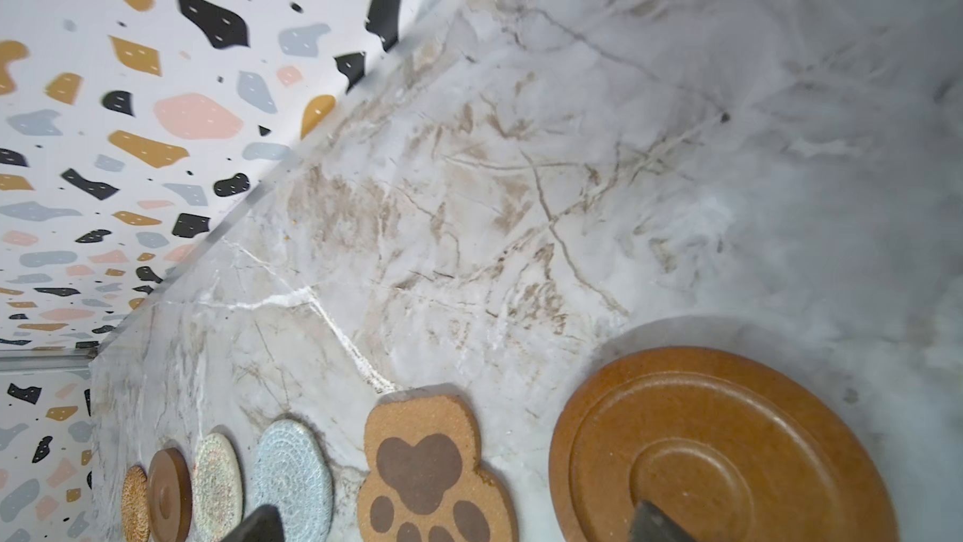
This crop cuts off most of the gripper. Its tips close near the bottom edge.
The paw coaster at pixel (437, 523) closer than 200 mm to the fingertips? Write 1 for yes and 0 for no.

1

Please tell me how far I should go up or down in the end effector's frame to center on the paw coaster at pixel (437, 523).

107 mm down

